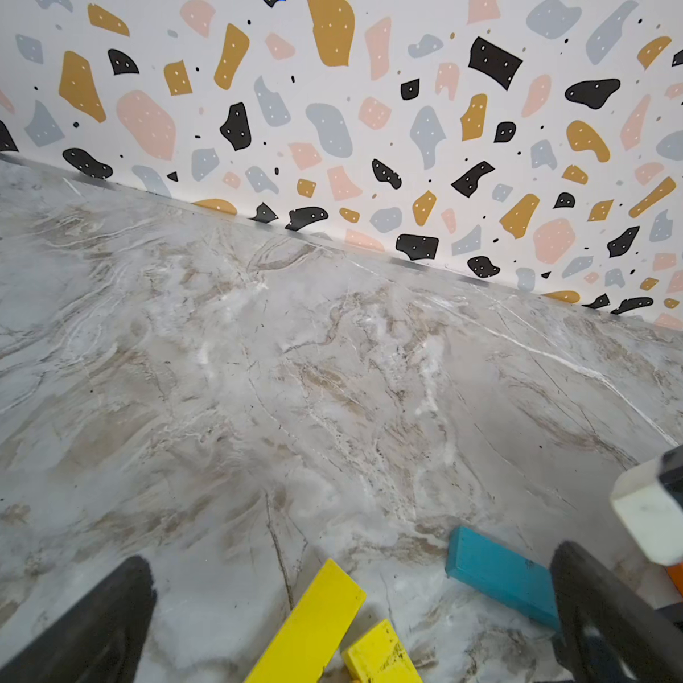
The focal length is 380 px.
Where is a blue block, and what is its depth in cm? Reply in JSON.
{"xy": [494, 570], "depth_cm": 25.5}
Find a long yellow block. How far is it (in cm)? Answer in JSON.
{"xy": [300, 650], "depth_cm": 20.3}
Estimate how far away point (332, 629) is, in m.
0.212
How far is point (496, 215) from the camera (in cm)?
47.5
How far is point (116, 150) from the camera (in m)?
0.420
